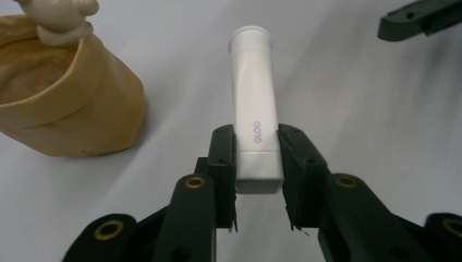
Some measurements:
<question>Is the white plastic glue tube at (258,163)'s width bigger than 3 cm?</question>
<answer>No.</answer>
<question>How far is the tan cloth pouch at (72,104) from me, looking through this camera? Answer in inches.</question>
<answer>Around 4.9 in.</answer>
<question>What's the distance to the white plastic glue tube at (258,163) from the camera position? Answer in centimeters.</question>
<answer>Roughly 8.0 cm from the viewpoint.</answer>
